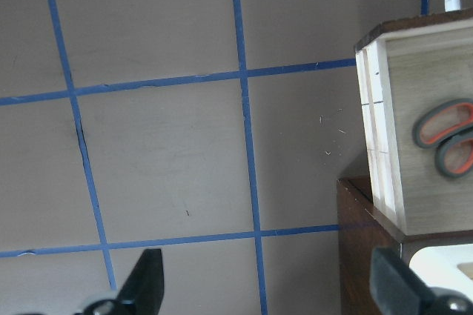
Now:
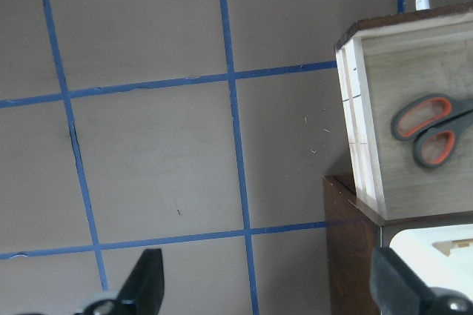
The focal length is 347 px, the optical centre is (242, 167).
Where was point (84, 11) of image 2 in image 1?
[91, 4]
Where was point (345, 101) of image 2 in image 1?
[364, 105]
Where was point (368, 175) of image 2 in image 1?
[387, 184]
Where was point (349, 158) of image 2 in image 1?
[366, 163]
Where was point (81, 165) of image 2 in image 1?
[89, 164]
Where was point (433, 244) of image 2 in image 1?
[457, 266]
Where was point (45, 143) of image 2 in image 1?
[51, 141]
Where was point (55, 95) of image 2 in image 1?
[61, 93]
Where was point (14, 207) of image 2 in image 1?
[21, 205]
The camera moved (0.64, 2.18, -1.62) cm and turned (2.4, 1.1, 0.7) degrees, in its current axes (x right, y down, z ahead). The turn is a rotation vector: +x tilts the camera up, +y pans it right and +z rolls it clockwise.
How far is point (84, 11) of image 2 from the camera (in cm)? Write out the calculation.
Same point in image 1: (91, 4)
Lens distortion: small
Without the rotation = (91, 4) rotated by (-2.4, -1.1, -0.7) degrees = (84, 22)
Parallax in y = 22 - 11 = 11 px
Pixels from centre = 22 - 167 = -145 px
Depth = (focal length * move down - pixels from centre * move ahead) / parallax = (347 * 2.18 - (-145) * (-1.62)) / 11 = (756.46 - 234.9) / 11 = 521.56 / 11 = 47.4 cm
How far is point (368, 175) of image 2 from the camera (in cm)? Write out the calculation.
Same point in image 1: (387, 184)
Lens distortion: small
Without the rotation = (387, 184) rotated by (-2.4, -1.1, -0.7) degrees = (380, 197)
Parallax in y = 197 - 175 = 22 px
Pixels from centre = 197 - 167 = 30 px
Depth = (focal length * move down - pixels from centre * move ahead) / parallax = (347 * 2.18 - 30 * (-1.62)) / 22 = (756.46 - (-48.6)) / 22 = 805.06 / 22 = 36.6 cm
